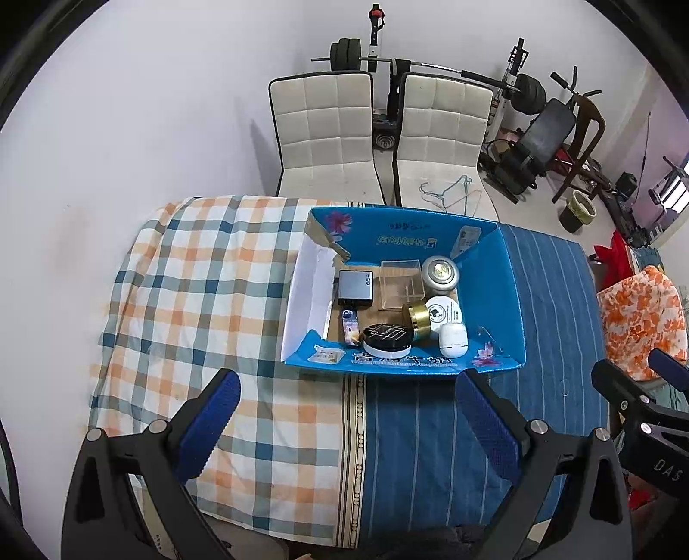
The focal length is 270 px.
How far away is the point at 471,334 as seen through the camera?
1.353 feet

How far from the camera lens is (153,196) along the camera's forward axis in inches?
20.25

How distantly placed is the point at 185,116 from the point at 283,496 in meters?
0.942

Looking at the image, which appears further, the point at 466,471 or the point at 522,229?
the point at 522,229

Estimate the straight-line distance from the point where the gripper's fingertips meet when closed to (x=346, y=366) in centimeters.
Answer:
20.1

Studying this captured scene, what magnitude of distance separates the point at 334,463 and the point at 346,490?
52 millimetres

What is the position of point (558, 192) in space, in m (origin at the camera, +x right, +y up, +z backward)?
(1.677, 0.791, -1.464)

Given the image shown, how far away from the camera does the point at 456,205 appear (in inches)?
37.02

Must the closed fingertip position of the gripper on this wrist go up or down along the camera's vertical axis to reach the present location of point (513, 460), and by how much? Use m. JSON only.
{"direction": "down", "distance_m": 0.018}

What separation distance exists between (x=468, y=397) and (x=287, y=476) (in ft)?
1.258

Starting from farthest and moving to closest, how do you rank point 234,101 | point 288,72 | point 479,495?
point 288,72
point 234,101
point 479,495

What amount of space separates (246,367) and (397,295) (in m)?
0.295

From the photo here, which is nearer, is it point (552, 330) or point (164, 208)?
point (552, 330)

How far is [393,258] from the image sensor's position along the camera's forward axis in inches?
18.91

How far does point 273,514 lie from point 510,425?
446mm

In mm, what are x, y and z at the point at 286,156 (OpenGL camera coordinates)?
(-253, 584, -1008)

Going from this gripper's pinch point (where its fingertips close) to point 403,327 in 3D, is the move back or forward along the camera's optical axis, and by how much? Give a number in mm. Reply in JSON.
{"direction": "forward", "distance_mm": 278}

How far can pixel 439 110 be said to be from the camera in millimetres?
839

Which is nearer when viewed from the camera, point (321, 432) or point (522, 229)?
point (321, 432)

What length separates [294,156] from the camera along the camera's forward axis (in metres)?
1.013

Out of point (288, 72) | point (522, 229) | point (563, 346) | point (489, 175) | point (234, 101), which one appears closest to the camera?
point (563, 346)

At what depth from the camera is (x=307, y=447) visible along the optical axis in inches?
14.49

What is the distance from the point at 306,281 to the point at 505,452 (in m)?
0.371

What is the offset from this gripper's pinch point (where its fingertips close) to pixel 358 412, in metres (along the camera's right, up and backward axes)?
(0.021, -0.155, -0.260)

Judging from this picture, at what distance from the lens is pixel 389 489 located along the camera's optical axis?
0.335m

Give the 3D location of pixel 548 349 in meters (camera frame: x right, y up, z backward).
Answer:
(0.415, -0.115, -0.415)

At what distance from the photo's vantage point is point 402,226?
0.430m
